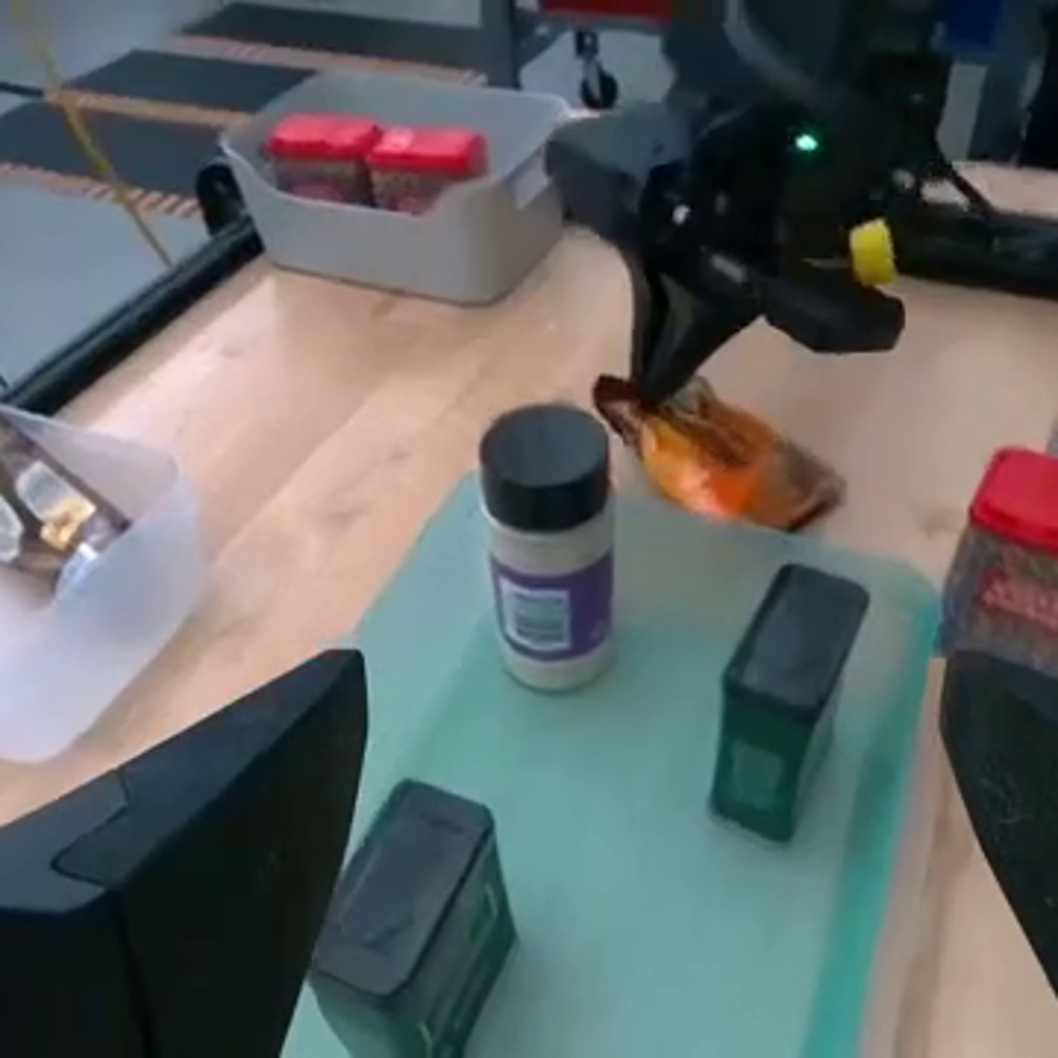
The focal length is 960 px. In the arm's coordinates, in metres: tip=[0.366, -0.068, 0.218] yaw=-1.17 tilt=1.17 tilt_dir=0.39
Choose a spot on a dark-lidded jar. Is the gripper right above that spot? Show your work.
Dark-lidded jar: at (551, 545)
Going straight down, the gripper lands: below the picture
Gap right in the picture ≈ -0.012 m
Gap up in the picture ≈ 0.169 m
Picture right, in the arm's axes = (cos(yaw), sin(yaw)) = (cos(-1.17), sin(-1.17)) = (0.390, -0.921)
Picture up, in the arm's axes = (-sin(yaw), cos(yaw)) = (0.921, 0.390)
Move = gap right × picture right + gap up × picture up = -0.012 × (0.390, -0.921) + 0.169 × (0.921, 0.390) = (0.151, 0.077) m
Target = tip + move = (0.366, -0.068) + (0.151, 0.077) = (0.517, 0.009) m
Length of the move = √(0.151² + 0.077²) = 0.169 m
Lined up (within 0.02 m)? 0.169 ≥ 0.02, so no
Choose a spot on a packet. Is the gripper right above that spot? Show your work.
Packet: at (715, 465)
Going straight down, the gripper lands: below the picture
Gap right in the picture ≈ 0.062 m
Gap up in the picture ≈ 0.275 m
Picture right, in the arm's axes = (cos(yaw), sin(yaw)) = (cos(-1.17), sin(-1.17)) = (0.390, -0.921)
Picture up, in the arm's axes = (-sin(yaw), cos(yaw)) = (0.921, 0.390)
Move = gap right × picture right + gap up × picture up = 0.062 × (0.390, -0.921) + 0.275 × (0.921, 0.390) = (0.277, 0.050) m
Target = tip + move = (0.366, -0.068) + (0.277, 0.050) = (0.643, -0.018) m
Length of the move = √(0.277² + 0.050²) = 0.281 m
Lined up (within 0.02 m)? 0.281 ≥ 0.02, so no
